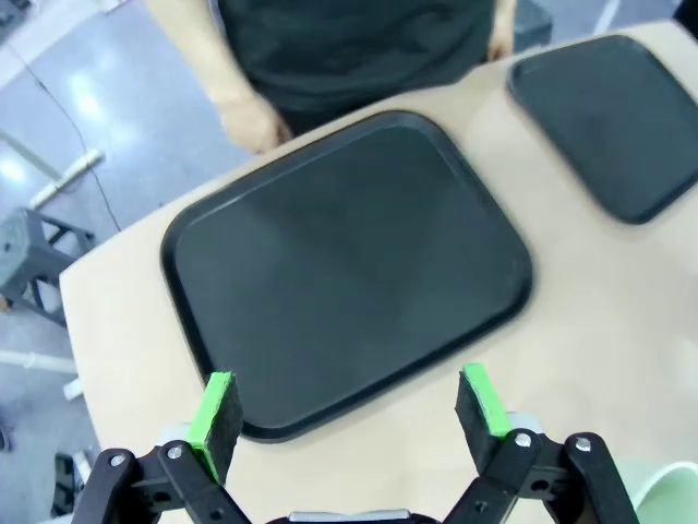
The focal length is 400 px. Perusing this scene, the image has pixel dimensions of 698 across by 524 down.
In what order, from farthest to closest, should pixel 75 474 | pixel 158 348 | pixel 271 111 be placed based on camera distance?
1. pixel 75 474
2. pixel 271 111
3. pixel 158 348

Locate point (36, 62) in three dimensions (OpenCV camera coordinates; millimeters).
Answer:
(-2298, -1516, 1952)

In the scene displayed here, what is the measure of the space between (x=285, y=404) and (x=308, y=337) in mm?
66

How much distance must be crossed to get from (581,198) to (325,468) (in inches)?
15.51

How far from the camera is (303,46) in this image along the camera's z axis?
1.281 feet

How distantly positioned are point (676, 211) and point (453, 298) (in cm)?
33.6

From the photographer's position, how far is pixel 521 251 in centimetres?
36.7

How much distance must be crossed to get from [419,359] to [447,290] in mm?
71

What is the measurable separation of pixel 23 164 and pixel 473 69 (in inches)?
91.65

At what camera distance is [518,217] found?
15.36 inches

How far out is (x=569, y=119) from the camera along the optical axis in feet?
1.381

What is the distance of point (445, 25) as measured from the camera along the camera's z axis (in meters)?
0.385

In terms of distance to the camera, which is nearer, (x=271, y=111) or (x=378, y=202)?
(x=378, y=202)

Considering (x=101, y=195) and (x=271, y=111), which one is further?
(x=101, y=195)

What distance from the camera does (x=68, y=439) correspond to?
1169 millimetres

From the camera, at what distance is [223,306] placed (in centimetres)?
38.2

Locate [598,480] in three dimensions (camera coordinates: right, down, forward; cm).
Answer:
(5.9, 5.0, 7.0)

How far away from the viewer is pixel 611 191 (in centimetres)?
38.7

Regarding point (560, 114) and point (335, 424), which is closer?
point (335, 424)

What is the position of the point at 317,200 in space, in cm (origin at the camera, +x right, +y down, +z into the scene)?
(-3.2, -7.1, 40.9)

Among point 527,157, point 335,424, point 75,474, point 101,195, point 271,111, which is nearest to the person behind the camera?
point 335,424

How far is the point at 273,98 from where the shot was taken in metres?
0.478

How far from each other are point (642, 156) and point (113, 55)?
99.68 inches
